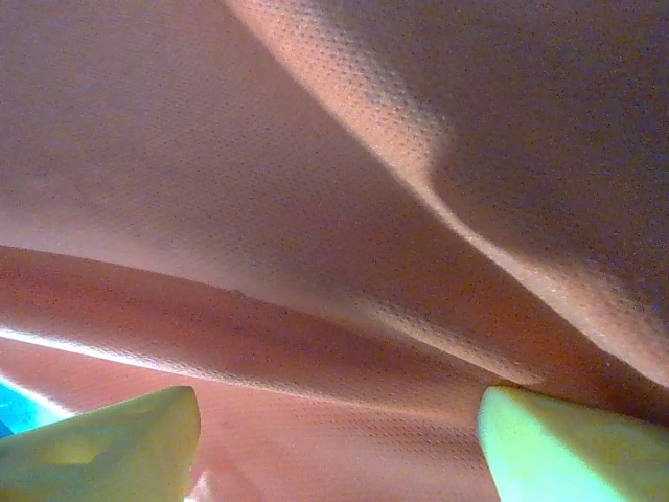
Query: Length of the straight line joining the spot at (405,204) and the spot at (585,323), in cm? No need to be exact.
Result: Approximately 4 cm.
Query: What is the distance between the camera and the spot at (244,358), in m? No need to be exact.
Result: Looks like 0.11 m.
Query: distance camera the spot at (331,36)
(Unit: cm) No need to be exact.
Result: Depth: 8 cm.
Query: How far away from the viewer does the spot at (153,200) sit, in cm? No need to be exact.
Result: Roughly 11 cm.
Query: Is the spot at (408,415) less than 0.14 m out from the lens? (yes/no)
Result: yes
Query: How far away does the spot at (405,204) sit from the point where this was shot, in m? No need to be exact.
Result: It's roughly 0.09 m from the lens.
